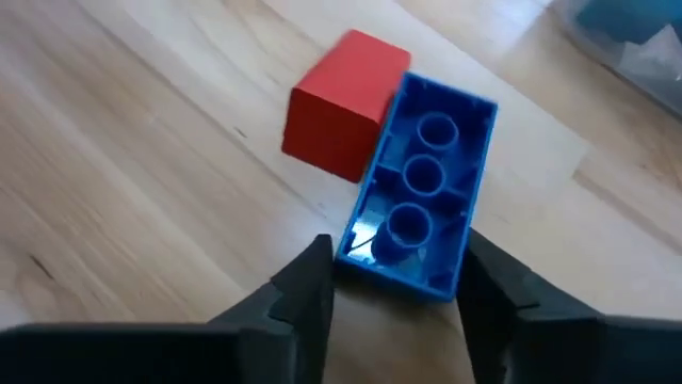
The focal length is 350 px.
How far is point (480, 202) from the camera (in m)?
0.118
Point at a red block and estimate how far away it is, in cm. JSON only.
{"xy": [342, 95], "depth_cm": 10.1}
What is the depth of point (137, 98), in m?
0.111
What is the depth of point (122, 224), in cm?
9.7
